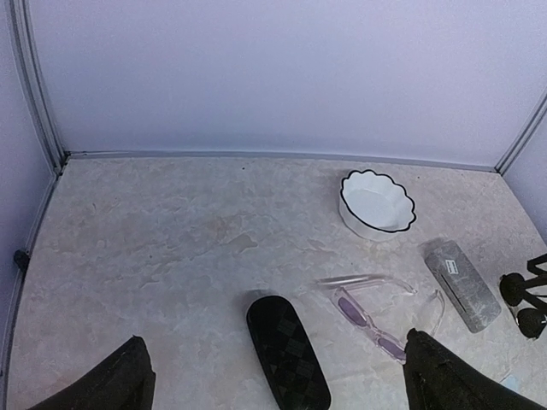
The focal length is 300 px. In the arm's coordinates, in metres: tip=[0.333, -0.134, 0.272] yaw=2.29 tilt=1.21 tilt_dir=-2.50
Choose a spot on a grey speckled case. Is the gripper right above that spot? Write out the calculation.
Grey speckled case: pixel (467, 292)
Where the gripper would land: (233, 408)
Error right in the picture ≈ 0.353 m
Error up in the picture ≈ 0.137 m
Picture right, in the arm's axes = (cos(yaw), sin(yaw)) = (cos(2.29), sin(2.29)) = (-0.659, 0.752)
Picture up, in the arm's axes = (-sin(yaw), cos(yaw)) = (-0.752, -0.659)
Move = error right * picture right + error up * picture up = 0.353 * (-0.659, 0.752) + 0.137 * (-0.752, -0.659) = (-0.336, 0.175) m
Goal = tip + move = (0.333, -0.134) + (-0.336, 0.175) = (-0.003, 0.041) m
Distance to move = sqrt((-0.336)^2 + 0.175^2) = 0.379 m
Lined up (within 0.02 m)? 0.379 >= 0.02, so no
